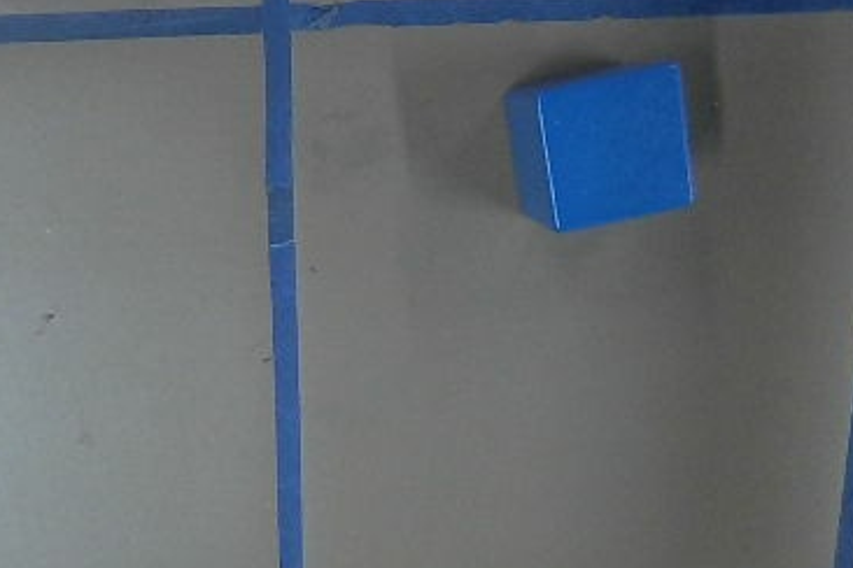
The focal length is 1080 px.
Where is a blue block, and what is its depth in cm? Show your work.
Position in the image: (600, 138)
Opposite edges: (590, 77), (615, 219)
Size in pixels = √((615 - 590)² + (219 - 77)²) = 144 px
Actual size ≈ 4.9 cm
Depth = focal length × actual size / size in pixels = 1080 × 4.9 / 144 = 36.8 cm
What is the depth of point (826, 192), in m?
0.422
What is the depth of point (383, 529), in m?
0.458
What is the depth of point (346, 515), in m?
0.456
